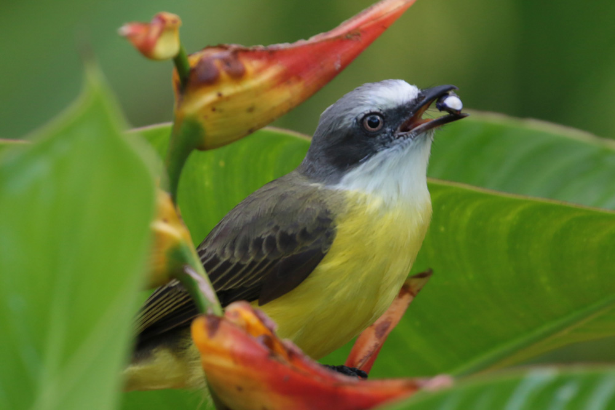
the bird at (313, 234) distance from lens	24.7 centimeters
